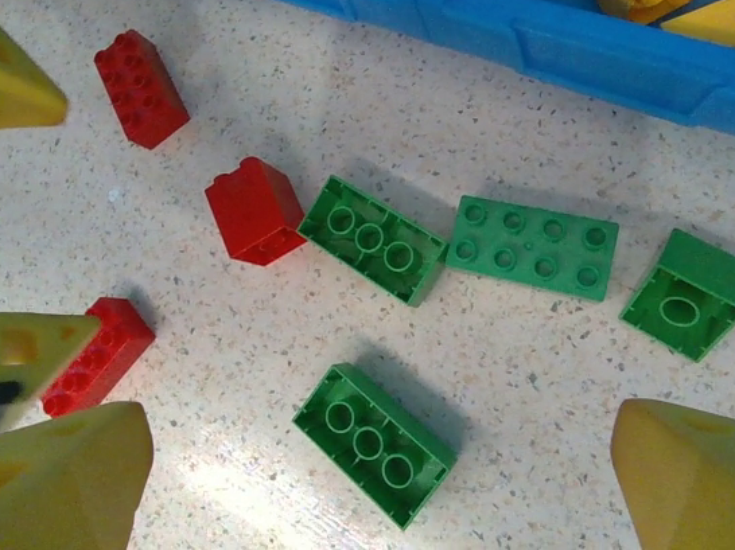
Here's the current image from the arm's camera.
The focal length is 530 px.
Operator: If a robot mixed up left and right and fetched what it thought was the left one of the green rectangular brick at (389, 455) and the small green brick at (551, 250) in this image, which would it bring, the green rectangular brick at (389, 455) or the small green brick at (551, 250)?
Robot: The small green brick.
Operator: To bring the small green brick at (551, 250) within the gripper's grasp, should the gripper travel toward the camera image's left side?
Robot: No.
